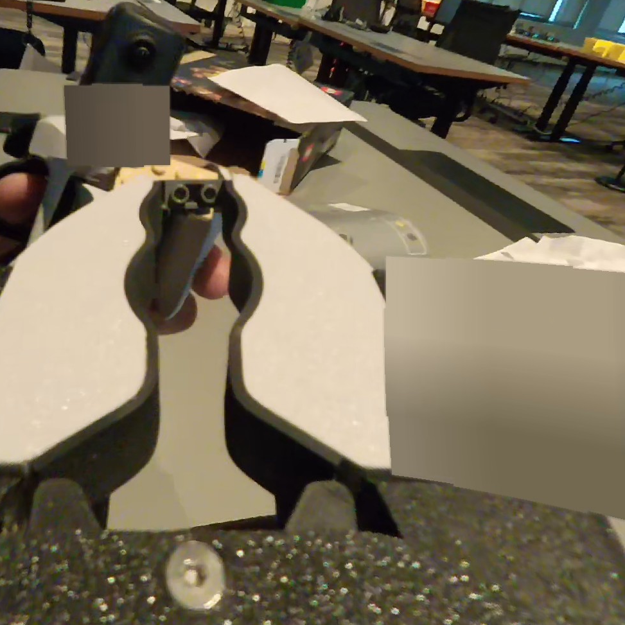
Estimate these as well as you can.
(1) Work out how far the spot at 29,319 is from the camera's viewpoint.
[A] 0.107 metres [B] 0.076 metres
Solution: [B] 0.076 metres
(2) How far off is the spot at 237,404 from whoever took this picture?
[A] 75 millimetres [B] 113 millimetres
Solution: [A] 75 millimetres
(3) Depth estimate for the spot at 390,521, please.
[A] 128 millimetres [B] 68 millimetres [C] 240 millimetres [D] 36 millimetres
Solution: [B] 68 millimetres
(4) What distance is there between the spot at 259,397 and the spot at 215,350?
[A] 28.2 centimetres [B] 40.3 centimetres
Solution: [A] 28.2 centimetres
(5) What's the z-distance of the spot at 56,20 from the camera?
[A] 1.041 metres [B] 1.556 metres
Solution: [B] 1.556 metres
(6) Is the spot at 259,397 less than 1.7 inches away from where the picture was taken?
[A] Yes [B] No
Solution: [B] No
